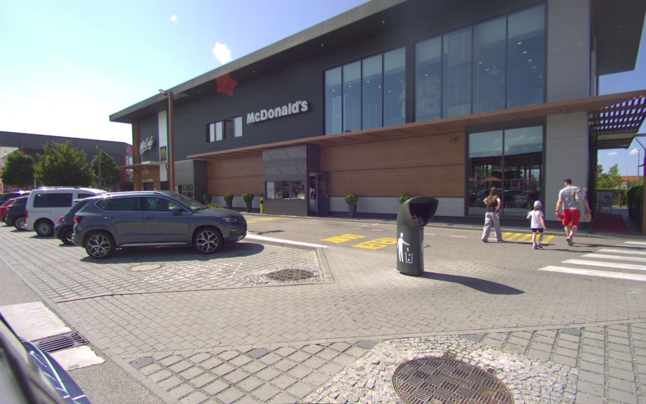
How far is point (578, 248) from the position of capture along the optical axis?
327 inches

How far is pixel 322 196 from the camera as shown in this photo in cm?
1916

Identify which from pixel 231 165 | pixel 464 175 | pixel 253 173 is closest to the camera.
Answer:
pixel 464 175

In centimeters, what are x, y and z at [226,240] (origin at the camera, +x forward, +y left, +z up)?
(854, 232, -99)

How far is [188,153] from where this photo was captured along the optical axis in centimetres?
2823

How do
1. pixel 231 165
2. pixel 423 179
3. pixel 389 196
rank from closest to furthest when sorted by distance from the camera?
pixel 423 179 < pixel 389 196 < pixel 231 165

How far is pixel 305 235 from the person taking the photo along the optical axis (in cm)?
1208

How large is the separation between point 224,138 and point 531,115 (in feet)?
65.0

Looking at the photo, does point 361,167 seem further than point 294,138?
No

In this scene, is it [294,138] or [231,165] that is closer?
[294,138]

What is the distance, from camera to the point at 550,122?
1173 centimetres

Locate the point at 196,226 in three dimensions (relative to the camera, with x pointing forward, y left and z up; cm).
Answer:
(839, 302, -61)

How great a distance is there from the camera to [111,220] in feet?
27.1

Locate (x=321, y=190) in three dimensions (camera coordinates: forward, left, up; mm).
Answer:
(18647, -199, 559)

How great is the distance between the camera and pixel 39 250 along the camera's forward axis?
10.2m

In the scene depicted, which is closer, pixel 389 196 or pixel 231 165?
pixel 389 196

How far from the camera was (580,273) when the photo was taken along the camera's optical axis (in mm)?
5833

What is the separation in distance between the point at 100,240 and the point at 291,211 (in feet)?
36.1

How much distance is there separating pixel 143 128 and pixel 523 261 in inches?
1402

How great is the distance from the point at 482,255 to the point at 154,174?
3160cm

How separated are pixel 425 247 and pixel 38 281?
7465 millimetres

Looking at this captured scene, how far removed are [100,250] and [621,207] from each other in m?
31.6

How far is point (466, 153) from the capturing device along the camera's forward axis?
1365cm
